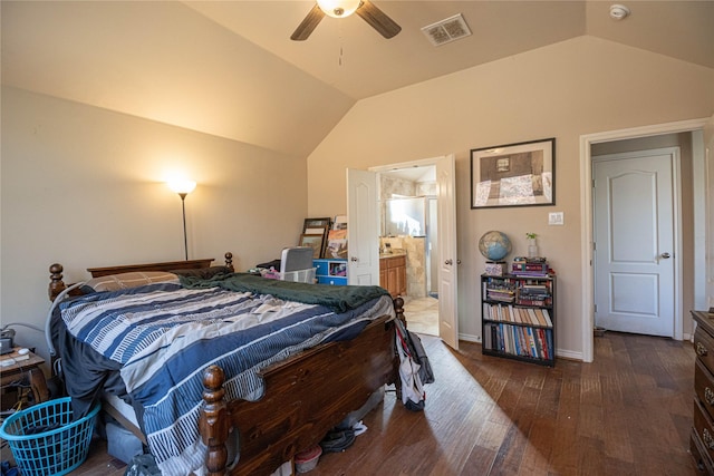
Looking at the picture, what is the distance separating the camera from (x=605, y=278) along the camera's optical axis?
13.6 feet

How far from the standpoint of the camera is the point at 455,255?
142 inches

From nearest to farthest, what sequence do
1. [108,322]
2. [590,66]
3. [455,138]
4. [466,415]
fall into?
1. [108,322]
2. [466,415]
3. [590,66]
4. [455,138]

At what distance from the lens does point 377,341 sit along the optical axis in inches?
90.1

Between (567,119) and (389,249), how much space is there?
3.79 meters

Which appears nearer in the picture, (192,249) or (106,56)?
(106,56)

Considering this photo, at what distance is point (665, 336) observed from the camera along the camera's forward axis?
3.82m

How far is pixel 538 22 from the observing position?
9.50ft

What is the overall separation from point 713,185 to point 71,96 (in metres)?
4.90

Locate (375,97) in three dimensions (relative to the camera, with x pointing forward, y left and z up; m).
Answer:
(4.45, -0.24, 1.87)

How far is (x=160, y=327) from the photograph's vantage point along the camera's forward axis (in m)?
1.72

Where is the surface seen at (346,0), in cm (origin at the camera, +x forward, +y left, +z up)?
(191, 6, 135)

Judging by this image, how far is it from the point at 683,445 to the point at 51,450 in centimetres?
358

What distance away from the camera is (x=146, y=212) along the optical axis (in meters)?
3.30

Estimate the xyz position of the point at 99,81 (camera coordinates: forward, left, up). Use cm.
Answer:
(278, 213, 129)

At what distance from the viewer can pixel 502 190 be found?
11.8ft

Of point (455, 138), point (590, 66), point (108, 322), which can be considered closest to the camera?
point (108, 322)

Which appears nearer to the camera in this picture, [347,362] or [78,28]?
[347,362]

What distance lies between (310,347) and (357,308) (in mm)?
498

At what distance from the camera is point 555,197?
11.0 ft

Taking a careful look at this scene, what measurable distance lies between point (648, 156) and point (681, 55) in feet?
4.80

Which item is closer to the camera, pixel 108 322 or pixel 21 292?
pixel 108 322

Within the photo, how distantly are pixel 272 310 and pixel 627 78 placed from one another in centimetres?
360
